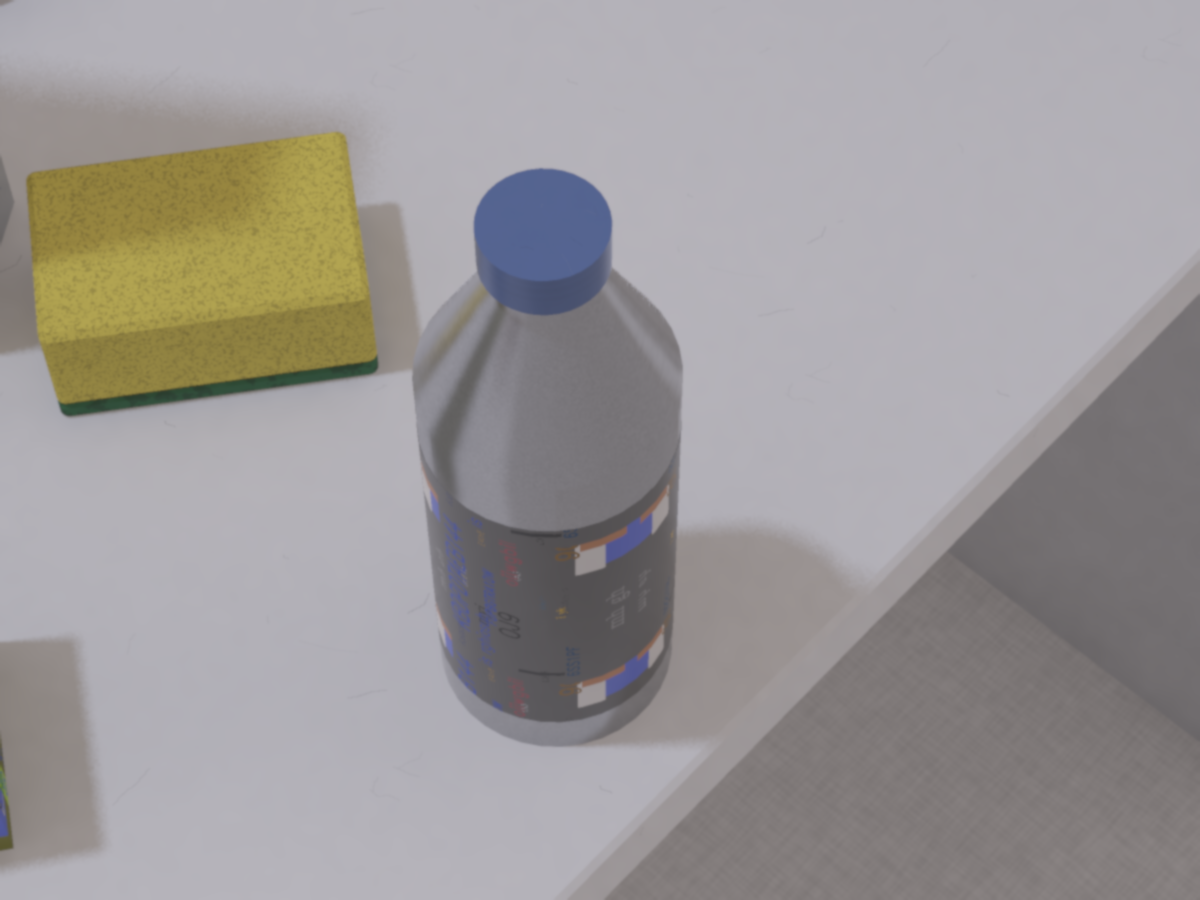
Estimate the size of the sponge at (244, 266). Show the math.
Actual size ≈ 9.1 cm
Endpoints: (35, 296), (362, 250)
Size in pixels = √((362 − 35)² + (296 − 250)²) = 330 px
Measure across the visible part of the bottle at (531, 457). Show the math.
Actual size ≈ 6.1 cm
Endpoints: (420, 457), (679, 457)
Size in pixels = 679 − 420 = 259 px
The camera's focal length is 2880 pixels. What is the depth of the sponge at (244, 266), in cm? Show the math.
Distance from the camera = focal length × actual size / size in pixels = 2880 × 9.1 / 330 = 79.4 cm
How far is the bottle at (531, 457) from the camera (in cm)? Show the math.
Distance from the camera = focal length × actual size / size in pixels = 2880 × 6.1 / 259 = 67.8 cm
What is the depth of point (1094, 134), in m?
0.876
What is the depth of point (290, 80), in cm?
88.7
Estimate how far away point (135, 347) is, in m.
0.799
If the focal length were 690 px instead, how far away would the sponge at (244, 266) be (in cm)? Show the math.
Distance from the camera = focal length × actual size / size in pixels = 690 × 9.1 / 330 = 19.0 cm
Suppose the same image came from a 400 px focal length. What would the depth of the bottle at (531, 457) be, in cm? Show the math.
Distance from the camera = focal length × actual size / size in pixels = 400 × 6.1 / 259 = 9.4 cm
